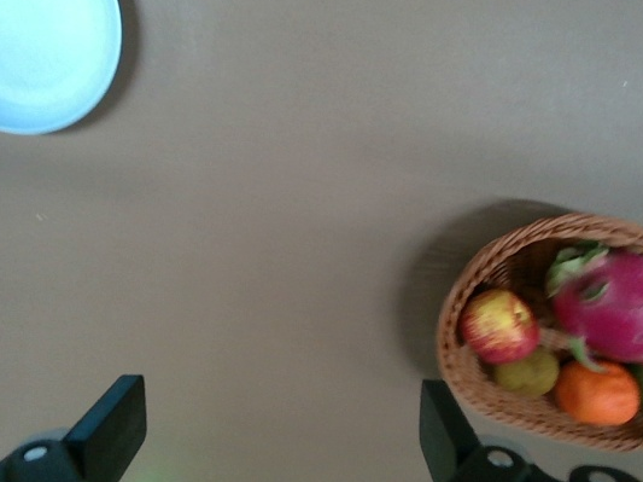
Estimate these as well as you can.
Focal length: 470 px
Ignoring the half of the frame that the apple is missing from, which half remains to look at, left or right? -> right
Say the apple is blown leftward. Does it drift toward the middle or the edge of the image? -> the middle
